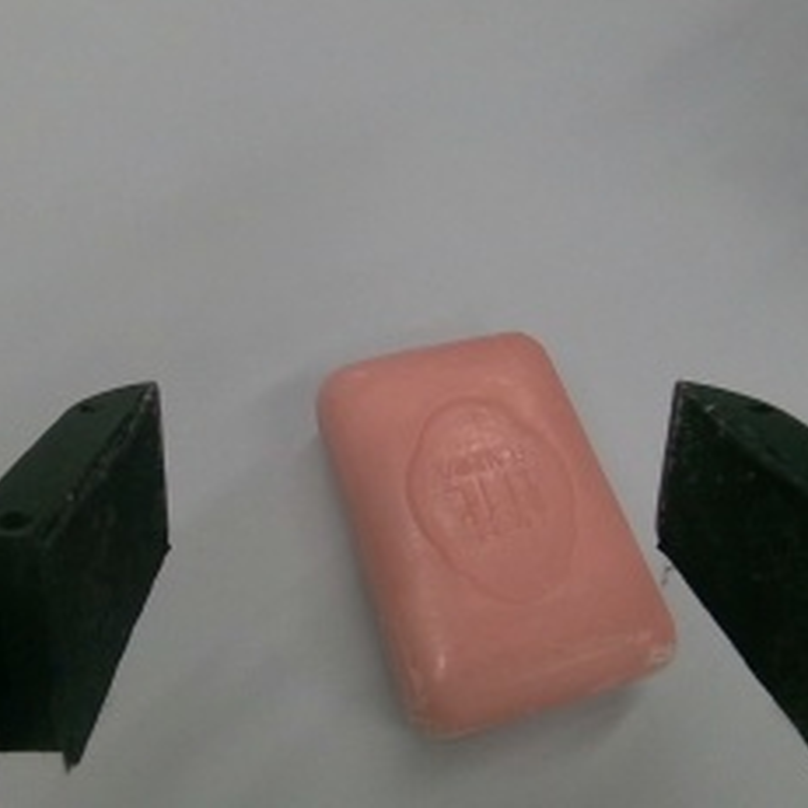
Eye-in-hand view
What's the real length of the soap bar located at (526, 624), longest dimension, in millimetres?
It's 73mm long.

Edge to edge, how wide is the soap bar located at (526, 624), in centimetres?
Something like 5.1cm.

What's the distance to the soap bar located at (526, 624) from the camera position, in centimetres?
13.7cm or so.

